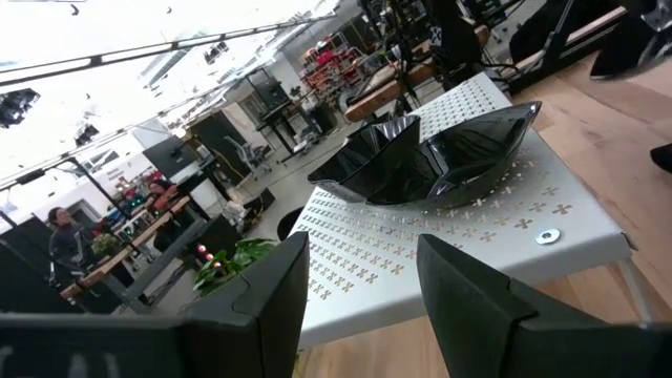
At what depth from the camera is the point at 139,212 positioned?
3.256 meters

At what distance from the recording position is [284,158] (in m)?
4.631

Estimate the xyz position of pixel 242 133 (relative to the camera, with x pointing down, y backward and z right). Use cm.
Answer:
(-73.7, -428.4, -121.7)

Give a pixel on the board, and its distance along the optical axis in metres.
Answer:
[394,255], 0.234 metres

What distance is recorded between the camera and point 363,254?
259mm

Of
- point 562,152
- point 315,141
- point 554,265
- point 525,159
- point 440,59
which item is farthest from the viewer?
point 315,141

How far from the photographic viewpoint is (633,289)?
22.9cm

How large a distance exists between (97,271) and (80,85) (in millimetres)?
2195

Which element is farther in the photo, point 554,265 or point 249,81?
point 249,81

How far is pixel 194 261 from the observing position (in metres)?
3.221

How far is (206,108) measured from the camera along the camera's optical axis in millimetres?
4204

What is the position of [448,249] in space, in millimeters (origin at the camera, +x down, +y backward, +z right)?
(16, -92, 30)

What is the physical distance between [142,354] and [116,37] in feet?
13.473

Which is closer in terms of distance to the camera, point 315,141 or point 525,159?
point 525,159

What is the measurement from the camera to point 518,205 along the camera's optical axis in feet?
0.634

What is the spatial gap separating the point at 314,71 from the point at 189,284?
294.6 cm

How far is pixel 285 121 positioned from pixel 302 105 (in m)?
0.317

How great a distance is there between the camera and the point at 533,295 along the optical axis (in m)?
0.067
